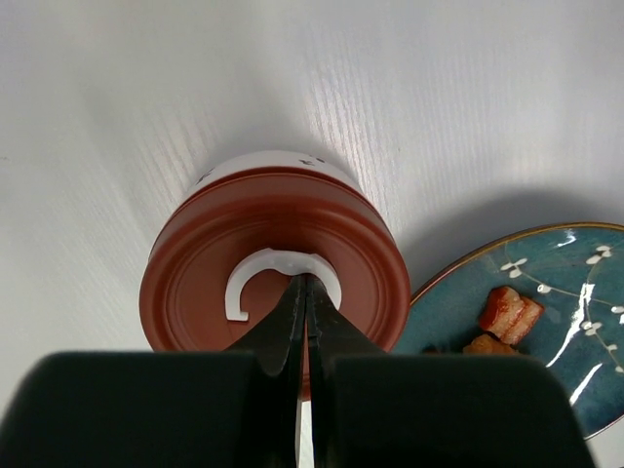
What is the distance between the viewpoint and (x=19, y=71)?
0.543 feet

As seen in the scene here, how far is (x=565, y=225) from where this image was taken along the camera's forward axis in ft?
0.65

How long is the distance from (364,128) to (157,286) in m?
0.12

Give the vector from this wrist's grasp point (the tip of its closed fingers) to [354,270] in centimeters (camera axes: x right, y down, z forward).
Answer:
(1.9, -0.6, 0.6)

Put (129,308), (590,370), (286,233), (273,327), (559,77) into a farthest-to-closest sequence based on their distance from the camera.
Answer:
(590,370) → (129,308) → (559,77) → (286,233) → (273,327)

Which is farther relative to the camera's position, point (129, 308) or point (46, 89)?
point (129, 308)

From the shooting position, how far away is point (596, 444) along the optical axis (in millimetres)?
345

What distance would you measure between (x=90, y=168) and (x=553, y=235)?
244 mm

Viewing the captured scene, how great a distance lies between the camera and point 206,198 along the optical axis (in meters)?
0.14

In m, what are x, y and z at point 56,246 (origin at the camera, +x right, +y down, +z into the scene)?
(-0.140, 0.005, 0.204)

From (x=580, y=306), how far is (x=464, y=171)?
133 millimetres

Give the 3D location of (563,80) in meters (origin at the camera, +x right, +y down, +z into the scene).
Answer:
(0.128, -0.080, 0.192)

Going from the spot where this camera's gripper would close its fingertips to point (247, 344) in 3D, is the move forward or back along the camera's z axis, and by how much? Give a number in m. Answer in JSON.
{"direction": "back", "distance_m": 0.067}

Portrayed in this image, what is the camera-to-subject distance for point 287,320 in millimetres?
97

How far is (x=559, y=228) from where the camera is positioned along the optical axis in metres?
0.20

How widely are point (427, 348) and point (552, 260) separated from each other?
0.09m

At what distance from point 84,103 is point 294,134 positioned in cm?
9.9

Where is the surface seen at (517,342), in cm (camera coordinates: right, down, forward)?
(13.4, 6.9, 24.8)

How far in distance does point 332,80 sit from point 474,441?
177 millimetres

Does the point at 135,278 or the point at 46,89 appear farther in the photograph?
the point at 135,278

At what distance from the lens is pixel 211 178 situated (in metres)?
0.16

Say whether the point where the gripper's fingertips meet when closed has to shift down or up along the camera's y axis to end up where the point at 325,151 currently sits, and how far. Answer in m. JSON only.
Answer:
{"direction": "up", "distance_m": 0.064}

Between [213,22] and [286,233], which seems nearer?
[286,233]

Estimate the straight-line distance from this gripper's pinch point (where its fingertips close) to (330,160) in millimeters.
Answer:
78

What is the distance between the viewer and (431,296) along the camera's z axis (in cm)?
21.7

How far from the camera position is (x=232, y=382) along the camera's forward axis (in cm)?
3.3

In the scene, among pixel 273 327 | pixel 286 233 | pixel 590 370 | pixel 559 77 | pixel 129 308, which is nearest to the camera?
pixel 273 327
